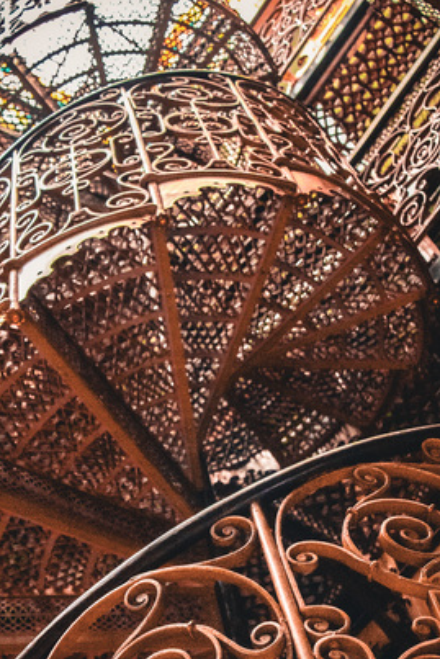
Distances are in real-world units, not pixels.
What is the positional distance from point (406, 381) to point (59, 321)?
6.36ft

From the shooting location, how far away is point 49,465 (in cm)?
384

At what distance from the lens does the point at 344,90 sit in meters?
7.07

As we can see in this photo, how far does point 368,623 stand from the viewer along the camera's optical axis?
3.98 m

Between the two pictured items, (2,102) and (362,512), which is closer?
(362,512)

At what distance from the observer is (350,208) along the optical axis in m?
4.23

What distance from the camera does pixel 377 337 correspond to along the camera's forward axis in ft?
14.3

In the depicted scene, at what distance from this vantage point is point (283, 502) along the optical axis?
7.54 feet

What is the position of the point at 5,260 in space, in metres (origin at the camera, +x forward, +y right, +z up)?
(3.32, -0.91, 0.29)

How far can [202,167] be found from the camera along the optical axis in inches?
142

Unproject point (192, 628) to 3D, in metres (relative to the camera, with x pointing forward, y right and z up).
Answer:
(1.92, -0.07, -0.75)

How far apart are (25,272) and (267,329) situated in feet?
5.58

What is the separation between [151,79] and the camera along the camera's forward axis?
14.7 feet

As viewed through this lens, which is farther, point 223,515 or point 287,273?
point 287,273

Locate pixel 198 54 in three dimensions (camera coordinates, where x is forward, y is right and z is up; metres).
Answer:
(6.88, -0.19, 2.36)

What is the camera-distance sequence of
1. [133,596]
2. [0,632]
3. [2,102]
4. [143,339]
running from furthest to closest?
[2,102] → [143,339] → [0,632] → [133,596]

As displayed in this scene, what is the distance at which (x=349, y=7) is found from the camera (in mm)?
6808

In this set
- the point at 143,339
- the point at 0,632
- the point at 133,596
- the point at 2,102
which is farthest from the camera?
the point at 2,102

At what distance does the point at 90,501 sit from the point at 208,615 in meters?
0.81

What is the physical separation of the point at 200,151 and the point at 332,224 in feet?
4.34

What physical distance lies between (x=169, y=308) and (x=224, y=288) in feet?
2.94

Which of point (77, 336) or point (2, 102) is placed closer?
point (77, 336)

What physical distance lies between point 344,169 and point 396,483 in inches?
74.9
